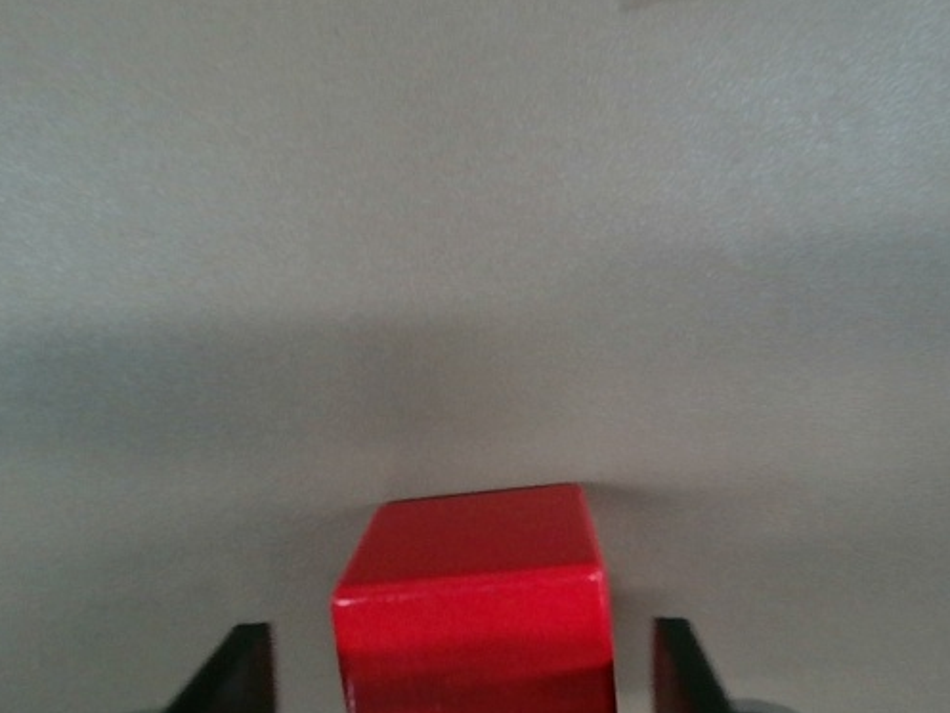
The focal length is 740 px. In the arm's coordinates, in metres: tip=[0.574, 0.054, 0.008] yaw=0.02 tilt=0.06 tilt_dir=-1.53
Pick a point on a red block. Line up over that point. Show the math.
Red block: pixel (478, 652)
Spot straight below the gripper: (466, 643)
Error right in the picture ≈ 0.004 m
Error up in the picture ≈ 0.016 m
Picture right, in the arm's axes = (cos(yaw), sin(yaw)) = (cos(0.02), sin(0.02)) = (1.000, 0.020)
Picture up, in the arm's axes = (-sin(yaw), cos(yaw)) = (-0.020, 1.000)
Move = error right · picture right + error up · picture up = 0.004 · (1.000, 0.020) + 0.016 · (-0.020, 1.000) = (0.004, 0.016) m
Goal = tip + move = (0.574, 0.054) + (0.004, 0.016) = (0.578, 0.070) m
Distance to move = √(0.004² + 0.016²) = 0.016 m
Lined up before the move (within 0.02 m)? 0.016 < 0.02, so yes
